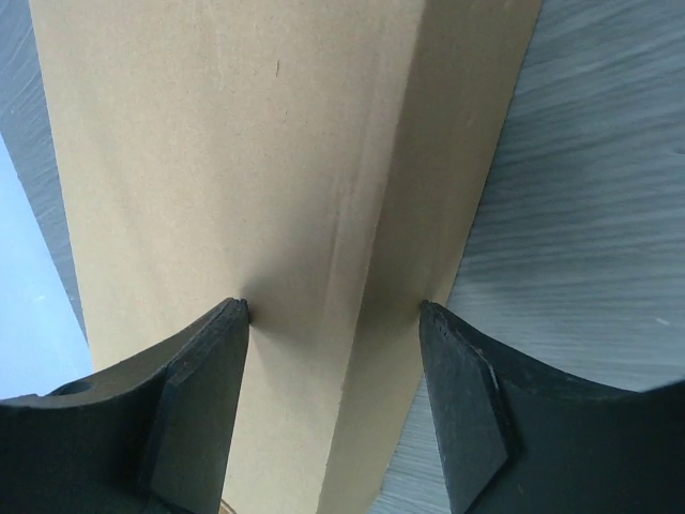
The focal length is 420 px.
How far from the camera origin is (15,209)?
0.470 m

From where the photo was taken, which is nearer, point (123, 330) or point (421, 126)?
point (421, 126)

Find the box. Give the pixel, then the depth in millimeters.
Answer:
[247,161], 119 millimeters

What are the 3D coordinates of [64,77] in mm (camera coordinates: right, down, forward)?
(-114, -74, 169)

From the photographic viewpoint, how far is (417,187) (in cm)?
10.8

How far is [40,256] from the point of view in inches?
19.26

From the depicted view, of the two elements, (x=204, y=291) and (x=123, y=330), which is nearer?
(x=204, y=291)

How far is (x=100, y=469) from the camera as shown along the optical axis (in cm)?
5.8

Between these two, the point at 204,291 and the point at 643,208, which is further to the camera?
the point at 204,291

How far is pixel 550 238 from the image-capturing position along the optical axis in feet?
0.455

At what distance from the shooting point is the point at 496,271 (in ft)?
0.504

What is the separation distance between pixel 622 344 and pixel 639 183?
5.2 centimetres

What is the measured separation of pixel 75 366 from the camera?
512mm

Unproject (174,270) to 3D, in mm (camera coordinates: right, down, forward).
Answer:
(-65, 4, 162)

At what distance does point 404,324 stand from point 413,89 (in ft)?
0.257

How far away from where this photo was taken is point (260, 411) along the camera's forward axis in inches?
6.27

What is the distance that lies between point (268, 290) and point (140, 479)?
0.070m

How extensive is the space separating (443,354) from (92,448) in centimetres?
8.6
